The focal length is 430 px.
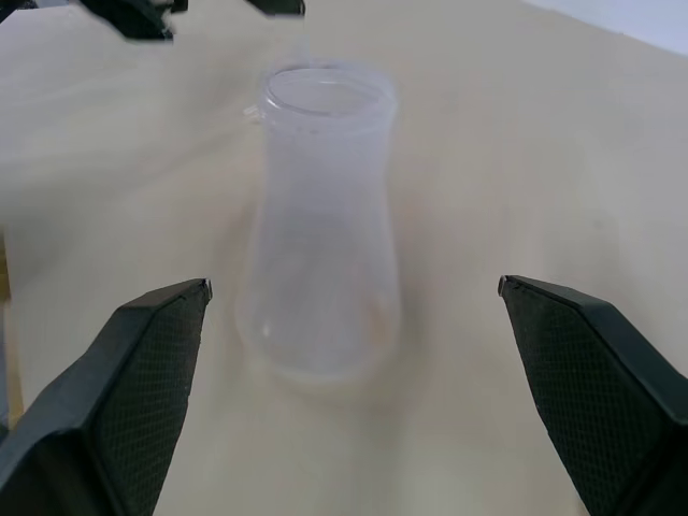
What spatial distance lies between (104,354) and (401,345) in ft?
0.52

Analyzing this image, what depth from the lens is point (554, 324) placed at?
0.255 feet

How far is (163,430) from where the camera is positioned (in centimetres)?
7.1

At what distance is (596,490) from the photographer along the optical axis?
0.07 meters

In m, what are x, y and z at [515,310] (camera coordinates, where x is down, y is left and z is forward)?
(0.012, -0.040, 0.096)

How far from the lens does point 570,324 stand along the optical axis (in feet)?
0.24

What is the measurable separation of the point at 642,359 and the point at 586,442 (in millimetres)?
17

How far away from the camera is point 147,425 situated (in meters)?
0.07

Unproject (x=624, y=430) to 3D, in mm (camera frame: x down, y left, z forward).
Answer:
(25, -41, 60)

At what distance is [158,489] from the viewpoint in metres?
0.07

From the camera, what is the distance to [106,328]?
6.9cm

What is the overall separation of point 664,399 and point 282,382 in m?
0.16

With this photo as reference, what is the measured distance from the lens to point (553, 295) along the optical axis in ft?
0.26

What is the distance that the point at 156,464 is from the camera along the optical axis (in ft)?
0.23

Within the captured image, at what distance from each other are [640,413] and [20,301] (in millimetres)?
266

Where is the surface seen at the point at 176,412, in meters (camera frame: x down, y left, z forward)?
(0.028, 0.030, 0.077)

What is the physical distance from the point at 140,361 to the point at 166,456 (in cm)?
2.1
